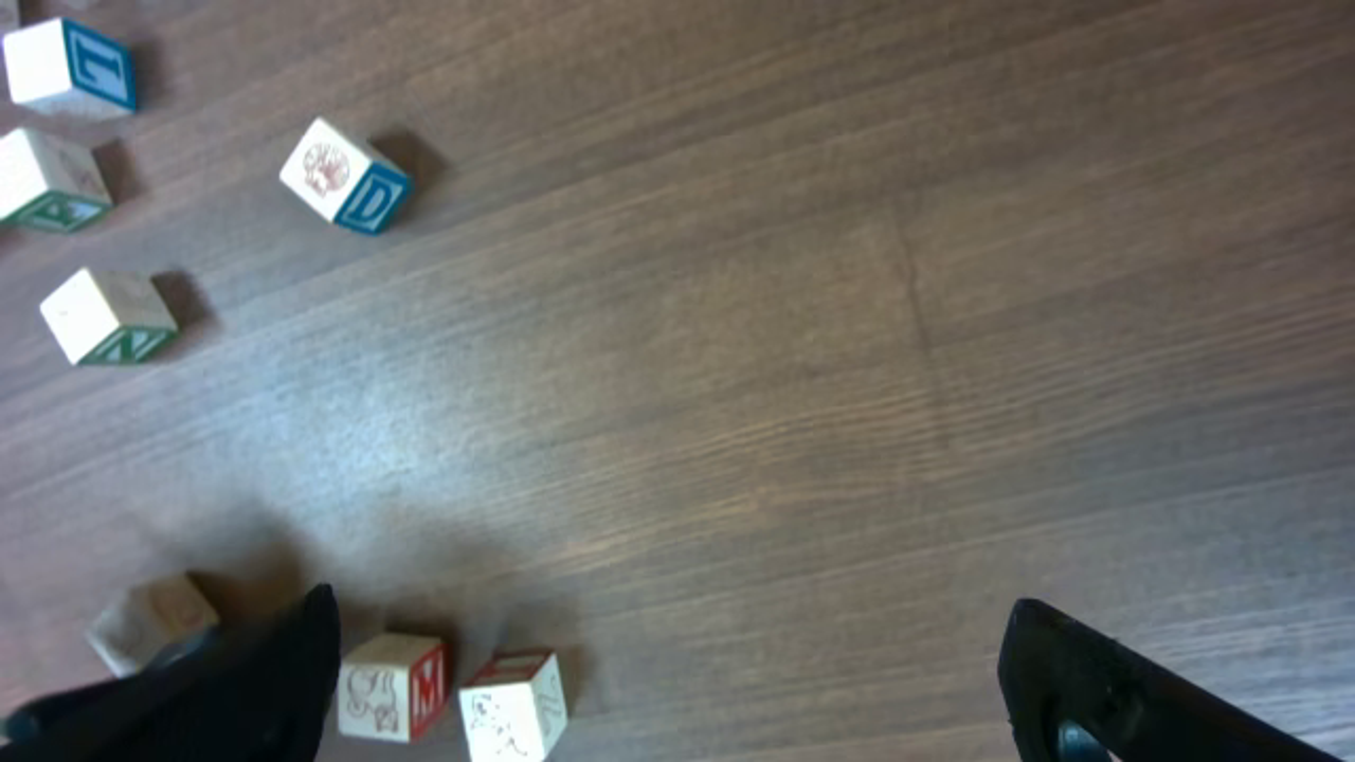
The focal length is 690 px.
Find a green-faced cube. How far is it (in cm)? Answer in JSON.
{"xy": [111, 320], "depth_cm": 28.4}
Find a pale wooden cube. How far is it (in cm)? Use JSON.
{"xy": [515, 716], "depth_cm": 25.6}
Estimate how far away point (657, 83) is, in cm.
27.5
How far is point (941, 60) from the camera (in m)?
0.257
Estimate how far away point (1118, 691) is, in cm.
7.1
